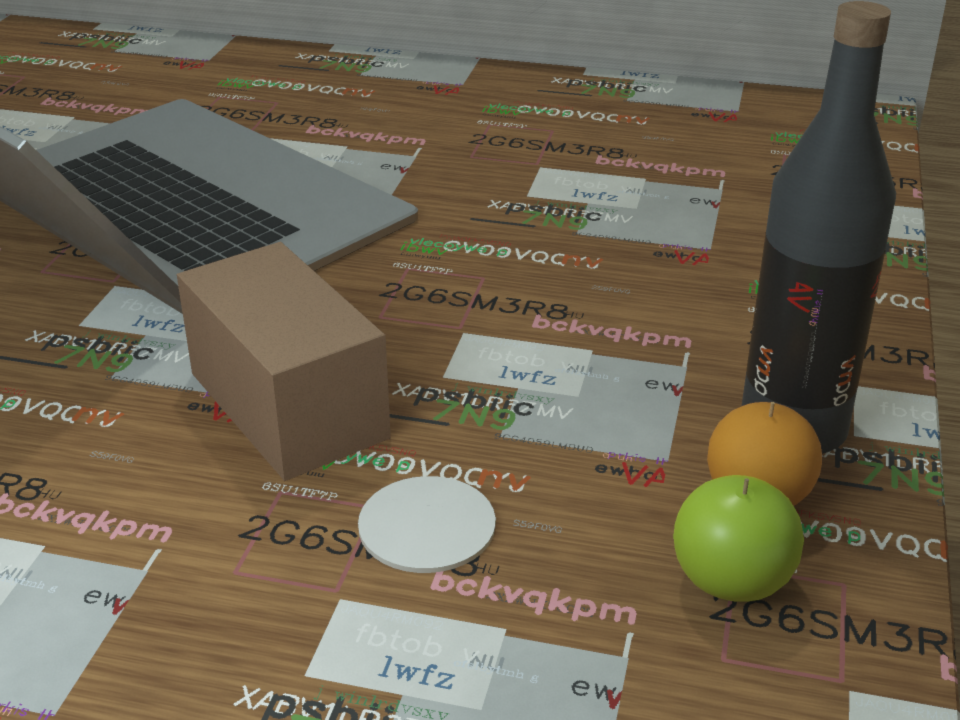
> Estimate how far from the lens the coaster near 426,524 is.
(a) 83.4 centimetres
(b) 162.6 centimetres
a
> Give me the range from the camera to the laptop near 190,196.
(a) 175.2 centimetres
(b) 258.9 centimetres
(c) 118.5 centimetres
c
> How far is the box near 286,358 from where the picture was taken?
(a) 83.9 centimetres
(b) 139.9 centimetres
a
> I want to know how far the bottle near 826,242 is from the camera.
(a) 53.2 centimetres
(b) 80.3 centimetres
b
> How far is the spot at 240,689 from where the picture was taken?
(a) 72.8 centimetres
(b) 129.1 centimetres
a
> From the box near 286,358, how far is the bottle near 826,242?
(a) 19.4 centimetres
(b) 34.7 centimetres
b
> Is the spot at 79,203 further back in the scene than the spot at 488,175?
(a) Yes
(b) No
b
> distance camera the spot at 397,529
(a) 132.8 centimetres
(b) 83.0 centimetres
b
